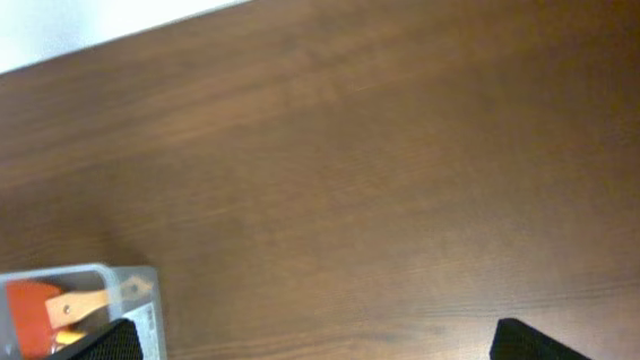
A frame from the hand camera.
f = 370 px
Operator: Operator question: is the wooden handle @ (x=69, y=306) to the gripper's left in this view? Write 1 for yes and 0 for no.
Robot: 1
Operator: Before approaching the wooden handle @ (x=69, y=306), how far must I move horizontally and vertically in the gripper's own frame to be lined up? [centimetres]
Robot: left: 28.1 centimetres, then down: 21.3 centimetres
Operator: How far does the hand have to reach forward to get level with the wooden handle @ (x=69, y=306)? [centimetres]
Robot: 25.9 centimetres
